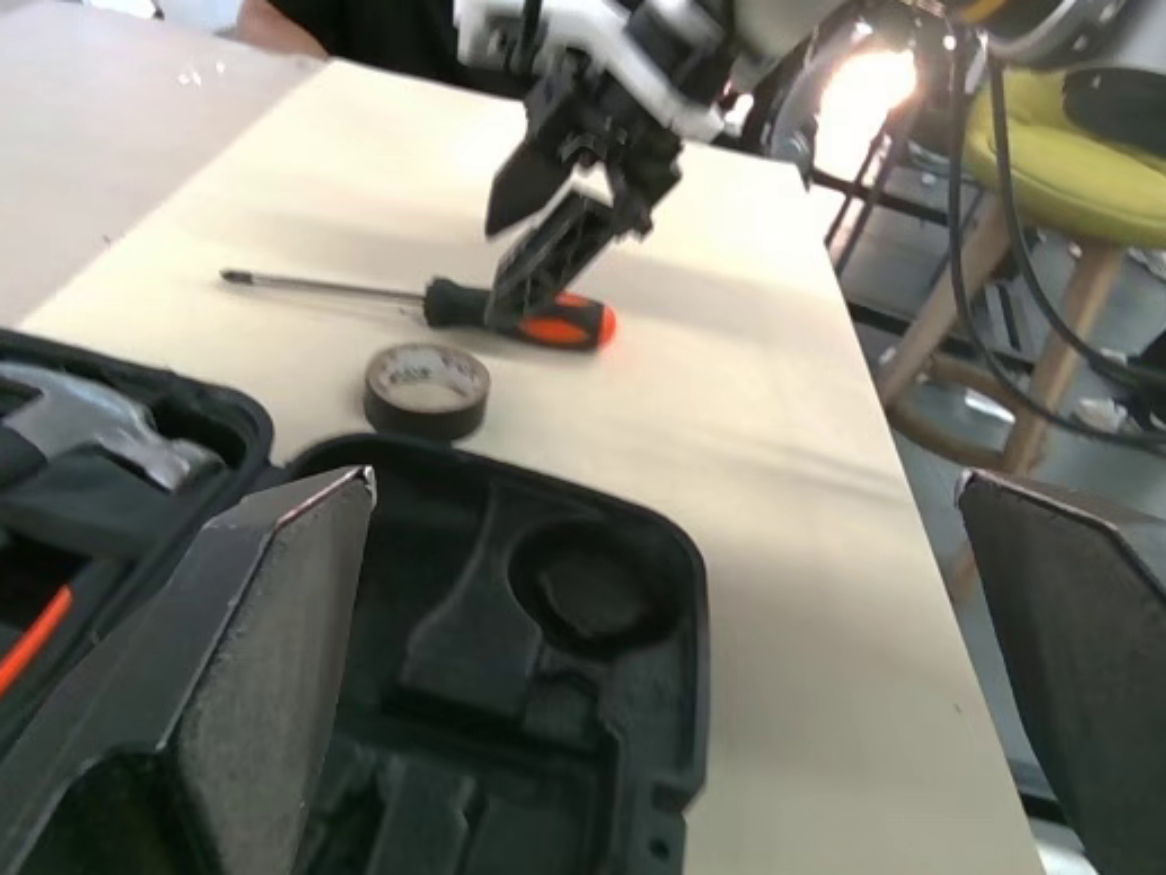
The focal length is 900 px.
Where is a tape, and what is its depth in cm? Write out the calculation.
Pixel: (425, 389)
Opposite edges: (367, 382), (485, 400)
Span in the image = sqrt((485 - 367)^2 + (400 - 382)^2) = 119 px
Physical span ≈ 4.5 cm
Depth = focal length * physical span / span in the image = 900 * 4.5 / 119 = 34.0 cm
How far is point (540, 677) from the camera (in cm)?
25.0
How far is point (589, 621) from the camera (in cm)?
27.0
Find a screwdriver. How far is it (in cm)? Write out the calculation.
Pixel: (580, 325)
Opposite edges: (223, 279), (615, 327)
Span in the image = sqrt((615 - 223)^2 + (327 - 279)^2) = 395 px
Physical span ≈ 17.7 cm
Depth = focal length * physical span / span in the image = 900 * 17.7 / 395 = 40.3 cm
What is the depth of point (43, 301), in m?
0.365
